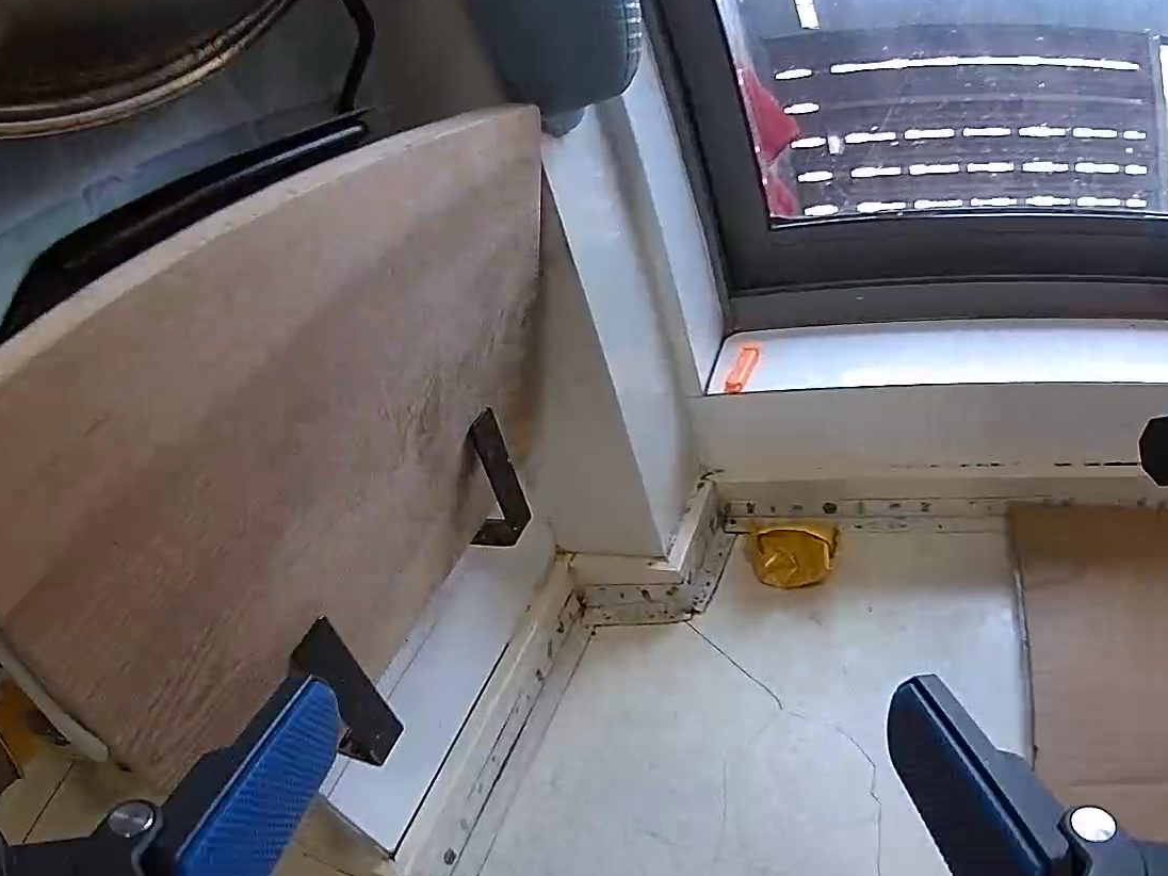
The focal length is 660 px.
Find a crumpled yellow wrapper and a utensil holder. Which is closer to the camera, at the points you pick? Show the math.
Crumpled yellow wrapper: at (790, 556), depth ≈ 46.9 cm
Utensil holder: at (551, 7), depth ≈ 25.6 cm
Depths: 25.6 < 46.9
Closer to the camera: utensil holder
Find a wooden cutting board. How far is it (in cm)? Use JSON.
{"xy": [236, 435], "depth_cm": 16.6}
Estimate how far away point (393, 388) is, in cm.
24.3
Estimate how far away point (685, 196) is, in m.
0.49
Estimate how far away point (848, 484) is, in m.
0.50
